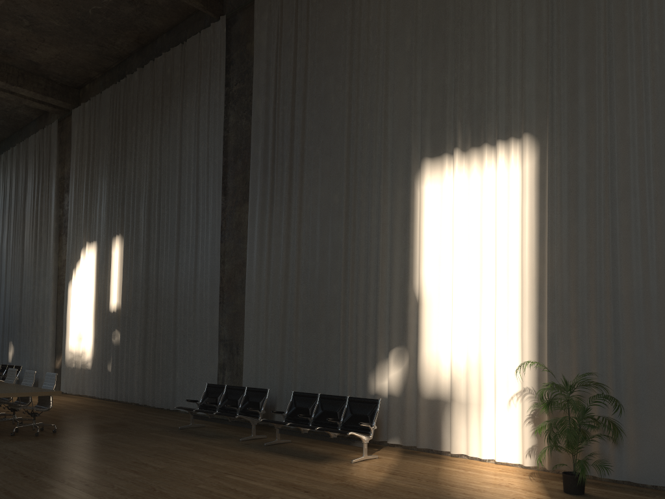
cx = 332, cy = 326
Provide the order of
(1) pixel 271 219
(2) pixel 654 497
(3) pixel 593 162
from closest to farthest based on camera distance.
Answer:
1. (2) pixel 654 497
2. (3) pixel 593 162
3. (1) pixel 271 219

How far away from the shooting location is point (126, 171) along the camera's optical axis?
1494 centimetres

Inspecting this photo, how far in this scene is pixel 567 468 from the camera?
279 inches

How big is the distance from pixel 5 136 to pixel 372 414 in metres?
20.7

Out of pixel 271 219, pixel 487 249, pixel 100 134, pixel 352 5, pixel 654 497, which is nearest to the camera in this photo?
pixel 654 497

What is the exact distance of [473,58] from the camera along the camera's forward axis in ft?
26.8

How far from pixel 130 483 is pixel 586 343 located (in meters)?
5.59

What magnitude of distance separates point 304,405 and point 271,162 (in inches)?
192

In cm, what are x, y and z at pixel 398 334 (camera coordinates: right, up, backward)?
(102, -12, -886)

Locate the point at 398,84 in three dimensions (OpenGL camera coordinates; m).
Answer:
(1.05, 3.83, -9.05)

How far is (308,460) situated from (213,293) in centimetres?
550

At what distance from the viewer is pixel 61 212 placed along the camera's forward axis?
18.1m

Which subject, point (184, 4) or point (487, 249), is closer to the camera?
point (487, 249)

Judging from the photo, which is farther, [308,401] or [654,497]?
[308,401]

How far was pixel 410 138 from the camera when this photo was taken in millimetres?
8836

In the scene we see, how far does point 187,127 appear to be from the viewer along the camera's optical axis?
517 inches

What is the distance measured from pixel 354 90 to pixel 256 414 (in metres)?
5.73

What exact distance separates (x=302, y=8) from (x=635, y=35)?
619cm

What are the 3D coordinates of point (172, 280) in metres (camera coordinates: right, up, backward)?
(-3.73, 1.08, -13.31)

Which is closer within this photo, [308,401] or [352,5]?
[308,401]

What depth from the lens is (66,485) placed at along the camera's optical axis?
6142mm

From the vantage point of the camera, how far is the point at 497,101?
788cm

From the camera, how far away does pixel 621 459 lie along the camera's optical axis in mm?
6650
